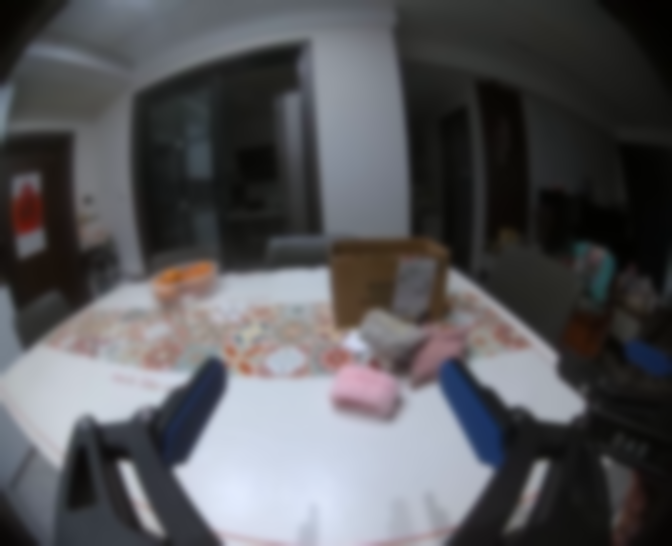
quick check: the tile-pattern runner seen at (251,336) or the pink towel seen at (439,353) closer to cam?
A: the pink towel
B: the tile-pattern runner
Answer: A
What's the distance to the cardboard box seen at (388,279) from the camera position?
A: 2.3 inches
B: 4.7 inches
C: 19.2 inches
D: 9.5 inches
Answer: C
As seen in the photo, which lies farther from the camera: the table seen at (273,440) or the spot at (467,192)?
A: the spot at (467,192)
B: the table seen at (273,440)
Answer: A
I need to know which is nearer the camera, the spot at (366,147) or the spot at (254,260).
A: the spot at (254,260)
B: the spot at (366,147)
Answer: B
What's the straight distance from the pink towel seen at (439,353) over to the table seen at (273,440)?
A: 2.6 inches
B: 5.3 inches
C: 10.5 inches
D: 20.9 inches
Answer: C
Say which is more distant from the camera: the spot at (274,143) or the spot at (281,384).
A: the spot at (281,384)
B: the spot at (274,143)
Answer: B
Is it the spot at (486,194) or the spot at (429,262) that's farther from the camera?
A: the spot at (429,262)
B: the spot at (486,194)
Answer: B
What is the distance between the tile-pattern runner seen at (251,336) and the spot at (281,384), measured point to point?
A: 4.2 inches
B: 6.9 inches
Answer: B
